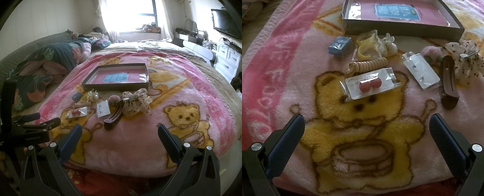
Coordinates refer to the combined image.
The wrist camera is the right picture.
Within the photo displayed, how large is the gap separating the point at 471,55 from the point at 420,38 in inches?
5.23

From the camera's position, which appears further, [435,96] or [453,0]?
[453,0]

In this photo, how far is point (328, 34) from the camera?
1.047ft

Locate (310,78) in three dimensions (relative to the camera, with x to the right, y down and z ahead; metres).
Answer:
(-0.090, -0.032, 0.250)

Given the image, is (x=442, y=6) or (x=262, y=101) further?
(x=442, y=6)

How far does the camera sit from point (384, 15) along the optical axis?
0.35m

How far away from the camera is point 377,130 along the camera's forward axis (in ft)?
0.67

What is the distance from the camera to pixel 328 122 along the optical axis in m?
0.21

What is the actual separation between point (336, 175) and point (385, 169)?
0.225ft

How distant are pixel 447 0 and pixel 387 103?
1.802ft

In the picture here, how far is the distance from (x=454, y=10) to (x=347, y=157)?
570mm

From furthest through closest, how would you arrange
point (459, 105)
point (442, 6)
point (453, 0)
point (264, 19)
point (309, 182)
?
point (453, 0), point (264, 19), point (442, 6), point (459, 105), point (309, 182)

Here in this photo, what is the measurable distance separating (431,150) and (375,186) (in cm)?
9.5

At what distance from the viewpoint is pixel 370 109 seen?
0.717 ft

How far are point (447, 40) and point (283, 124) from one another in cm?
39.2

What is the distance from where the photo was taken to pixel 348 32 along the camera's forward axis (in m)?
0.31

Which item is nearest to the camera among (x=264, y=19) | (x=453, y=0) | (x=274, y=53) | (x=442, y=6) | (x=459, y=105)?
(x=459, y=105)

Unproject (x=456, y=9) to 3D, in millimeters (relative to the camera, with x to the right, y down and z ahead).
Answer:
(352, -312, 412)

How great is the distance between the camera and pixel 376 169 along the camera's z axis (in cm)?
19.5

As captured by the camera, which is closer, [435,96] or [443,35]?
[435,96]

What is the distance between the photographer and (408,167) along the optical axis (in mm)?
195

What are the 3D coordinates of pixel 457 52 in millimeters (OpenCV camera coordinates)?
(174, -78, 231)

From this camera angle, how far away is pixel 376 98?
227 mm
